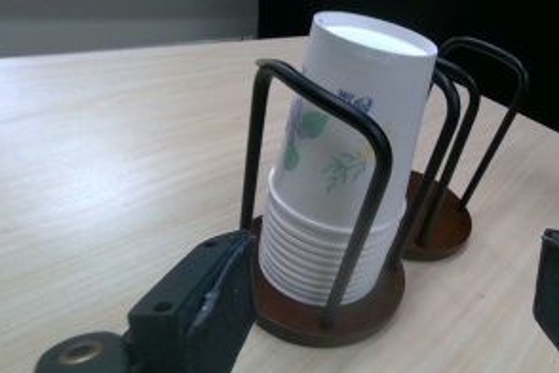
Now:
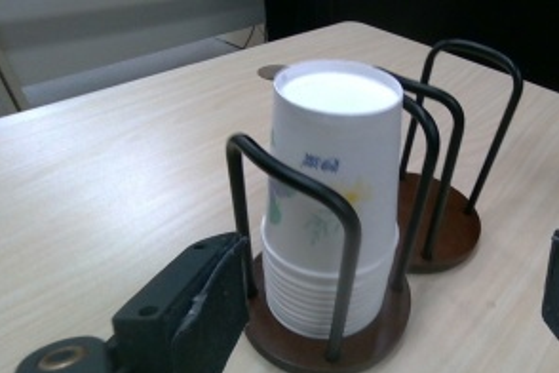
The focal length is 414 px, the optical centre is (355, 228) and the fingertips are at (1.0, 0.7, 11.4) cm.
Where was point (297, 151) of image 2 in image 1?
[331, 86]
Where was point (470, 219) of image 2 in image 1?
[462, 216]
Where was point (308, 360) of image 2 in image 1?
[301, 324]
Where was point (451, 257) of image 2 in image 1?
[444, 248]
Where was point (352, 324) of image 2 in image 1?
[351, 291]
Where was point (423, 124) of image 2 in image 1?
[445, 92]
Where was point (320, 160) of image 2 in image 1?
[353, 98]
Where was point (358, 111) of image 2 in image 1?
[399, 52]
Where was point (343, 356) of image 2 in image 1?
[336, 325]
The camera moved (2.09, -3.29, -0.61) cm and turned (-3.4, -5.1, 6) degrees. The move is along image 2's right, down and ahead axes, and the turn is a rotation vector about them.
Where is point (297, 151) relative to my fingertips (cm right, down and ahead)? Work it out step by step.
Match in image 1: (331, 86)
Lens distortion: small
Corrected for the turn = (331, 86) rotated by (3.4, 5.1, -6) degrees = (351, 60)
Shift in y = 60 − 151 = -91 px
Pixels from centre = 60 − 228 = -168 px
Depth = (focal length × move down − pixels from centre × move ahead) / shift = (414 × (-3.29) − (-168) × (-0.61)) / (-91) = (-1362.06 − 102.48) / (-91) = -1464.54 / (-91) = 16.1 cm
Right of the camera = (x − centre x) × depth / focal length = (297 − 355) × 16.1 / 414 = -2.3 cm
Down from the camera = (y − centre y) × depth / focal length = (151 − 228) × 16.1 / 414 = -3.0 cm
From the fingertips = (right, down, depth) − fingertips = (-2.3, -3.0, 16.1) − (1.0, 0.7, 11.4) = (-3.3, -3.7, 4.7) cm
Between the fingers? no
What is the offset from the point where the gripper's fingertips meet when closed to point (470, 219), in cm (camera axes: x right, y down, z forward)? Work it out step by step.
Match in image 1: (462, 216)
Lens distortion: small
Corrected for the turn = (462, 216) rotated by (3.4, 5.1, -6) degrees = (500, 177)
Shift in y = 177 − 219 = -42 px
Pixels from centre = 177 − 228 = -51 px
Depth = (focal length × move down − pixels from centre × move ahead) / shift = (414 × (-3.29) − (-51) × (-0.61)) / (-42) = (-1362.06 − 31.11) / (-42) = -1393.17 / (-42) = 33.2 cm
Right of the camera = (x − centre x) × depth / focal length = (470 − 355) × 33.2 / 414 = 9.2 cm
Down from the camera = (y − centre y) × depth / focal length = (219 − 228) × 33.2 / 414 = -0.7 cm
From the fingertips = (right, down, depth) − fingertips = (9.2, -0.7, 33.2) − (1.0, 0.7, 11.4) = (8.2, -1.4, 21.8) cm
Between the fingers? no
